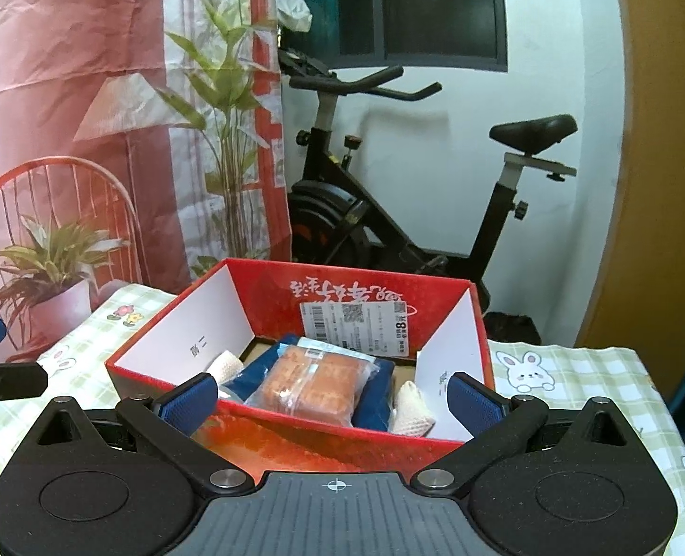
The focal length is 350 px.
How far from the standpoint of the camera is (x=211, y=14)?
63.1cm

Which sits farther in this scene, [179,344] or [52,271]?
[52,271]

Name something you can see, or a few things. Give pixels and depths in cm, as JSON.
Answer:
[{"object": "exercise bike", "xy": [365, 207], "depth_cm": 107.9}, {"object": "wrapped orange cake pack", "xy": [313, 384], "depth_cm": 29.6}, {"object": "blue packet", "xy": [375, 401], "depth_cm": 31.7}]

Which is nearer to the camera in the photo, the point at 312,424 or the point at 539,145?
the point at 312,424

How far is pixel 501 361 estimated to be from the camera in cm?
44.8

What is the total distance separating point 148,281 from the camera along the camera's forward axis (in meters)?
0.70

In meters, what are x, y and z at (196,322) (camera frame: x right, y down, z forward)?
(-0.161, 0.048, 0.366)

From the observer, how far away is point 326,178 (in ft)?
3.62

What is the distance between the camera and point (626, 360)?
1.349 ft

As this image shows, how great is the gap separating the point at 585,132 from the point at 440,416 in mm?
1077

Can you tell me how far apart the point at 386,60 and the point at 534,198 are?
30.74 inches

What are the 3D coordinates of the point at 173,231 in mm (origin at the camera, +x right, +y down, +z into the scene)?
(-386, -111, 740)

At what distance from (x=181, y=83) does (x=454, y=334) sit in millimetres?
743

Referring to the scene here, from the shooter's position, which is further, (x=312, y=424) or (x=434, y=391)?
(x=434, y=391)

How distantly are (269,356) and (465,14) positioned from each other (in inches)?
54.00

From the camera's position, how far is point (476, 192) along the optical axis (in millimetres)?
1153

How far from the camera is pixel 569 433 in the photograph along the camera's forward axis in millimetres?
60

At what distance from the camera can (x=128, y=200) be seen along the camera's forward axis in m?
0.61
